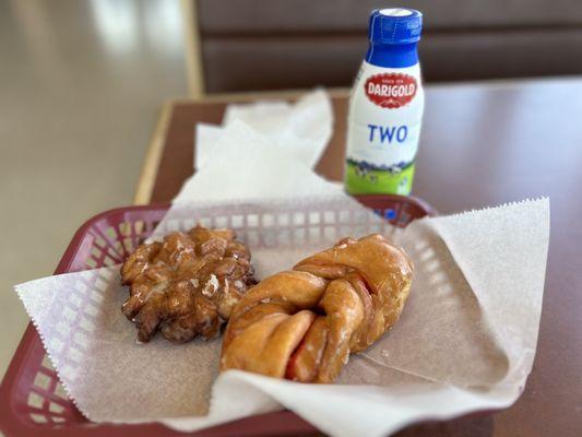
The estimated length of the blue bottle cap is 4.3 cm.
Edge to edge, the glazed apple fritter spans 11.0 cm.
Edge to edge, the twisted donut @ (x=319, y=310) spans 7.9 cm.
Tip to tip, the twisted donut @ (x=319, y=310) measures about 15.8 cm.
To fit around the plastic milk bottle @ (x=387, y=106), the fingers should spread 6.2 cm.
